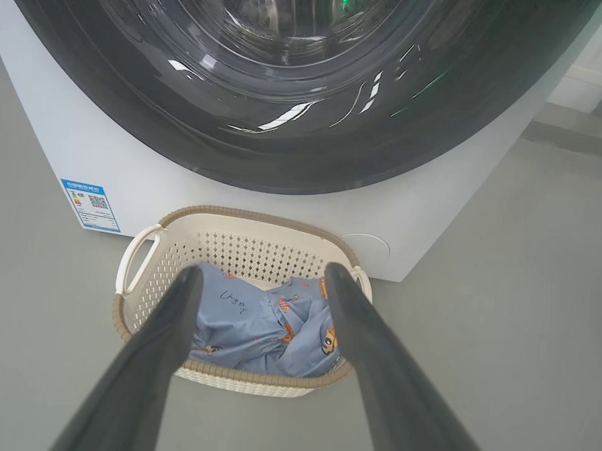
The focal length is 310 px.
Prompt: what is distance between the spot at [5, 253] and the spot at [3, 374]
Options: 8.0 inches | 4.9 inches | 3.0 inches | 13.0 inches
Response: 8.0 inches

Prompt: Who is nearer to the camera, the spot at [189, 128] or the blue label at [90, 206]?
Options: the blue label at [90, 206] | the spot at [189, 128]
Response: the spot at [189, 128]

Prompt: Please estimate how far the spot at [570, 216] lies from the blue label at [90, 206].
Options: 74.0 inches | 42.2 inches
Response: 42.2 inches

Prompt: The spot at [360, 433] or the spot at [333, 156]: which one is nearer the camera?
Options: the spot at [333, 156] | the spot at [360, 433]
Response: the spot at [333, 156]

Prompt: Depth of the spot at [5, 253] from the viewer?
Options: 33.9 inches | 17.8 inches
Response: 17.8 inches

Prompt: What is the distance between the camera and the spot at [96, 281]?
Options: 36.7 inches | 18.0 inches | 4.3 inches | 8.8 inches
Response: 18.0 inches

Prompt: Of the two, the spot at [3, 374] and the spot at [570, 216], which is closest to the camera?
Options: the spot at [570, 216] | the spot at [3, 374]
Response: the spot at [3, 374]

Prompt: need distance the spot at [360, 433] to the spot at [96, 281]
Options: 4.0 inches | 16.9 inches | 8.3 inches
Response: 16.9 inches

